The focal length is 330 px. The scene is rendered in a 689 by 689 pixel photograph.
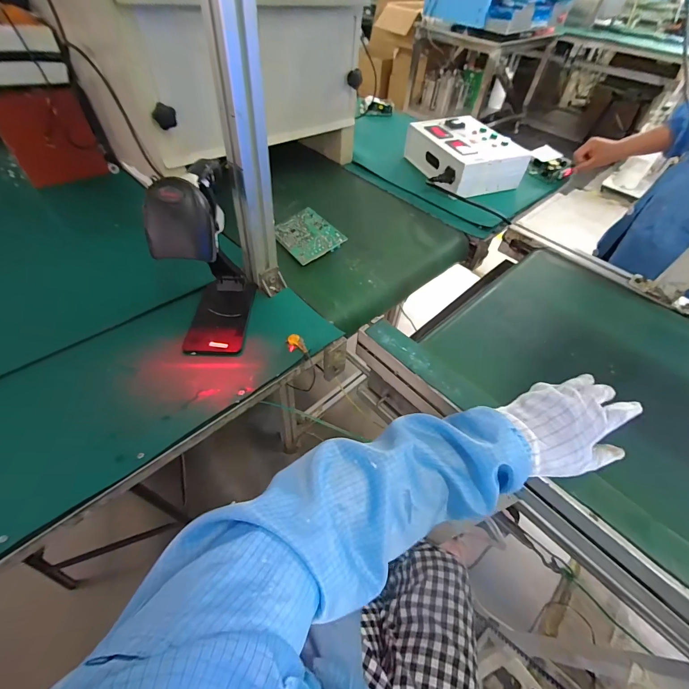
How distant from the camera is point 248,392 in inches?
16.76

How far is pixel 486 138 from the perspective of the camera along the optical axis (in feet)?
2.634

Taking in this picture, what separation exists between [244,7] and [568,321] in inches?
22.62

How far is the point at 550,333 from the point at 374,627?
1.747ft

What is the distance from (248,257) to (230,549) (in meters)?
0.415

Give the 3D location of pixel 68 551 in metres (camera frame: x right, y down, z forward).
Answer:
(-0.745, 0.558, 0.890)

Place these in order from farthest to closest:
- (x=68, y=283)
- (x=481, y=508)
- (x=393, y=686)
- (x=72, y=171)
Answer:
(x=72, y=171)
(x=68, y=283)
(x=393, y=686)
(x=481, y=508)

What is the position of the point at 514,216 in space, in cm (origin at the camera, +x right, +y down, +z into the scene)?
(37.4, -28.2, 72.5)

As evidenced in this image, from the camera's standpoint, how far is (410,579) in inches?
22.38

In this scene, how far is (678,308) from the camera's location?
54.5 cm

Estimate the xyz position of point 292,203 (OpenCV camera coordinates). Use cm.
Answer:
(-10.7, -28.9, 67.7)

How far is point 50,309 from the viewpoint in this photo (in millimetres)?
607

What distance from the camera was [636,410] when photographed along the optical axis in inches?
14.32

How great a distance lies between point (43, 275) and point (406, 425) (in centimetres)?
68.0

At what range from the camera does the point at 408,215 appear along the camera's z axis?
721mm

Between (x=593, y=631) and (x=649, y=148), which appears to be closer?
(x=649, y=148)

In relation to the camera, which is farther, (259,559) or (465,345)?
(465,345)

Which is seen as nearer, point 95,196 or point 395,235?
point 395,235

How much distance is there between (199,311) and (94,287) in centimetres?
41.0

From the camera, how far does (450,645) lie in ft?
1.541

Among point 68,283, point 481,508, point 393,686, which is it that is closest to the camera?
point 481,508

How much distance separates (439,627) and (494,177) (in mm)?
869

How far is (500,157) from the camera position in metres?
0.734
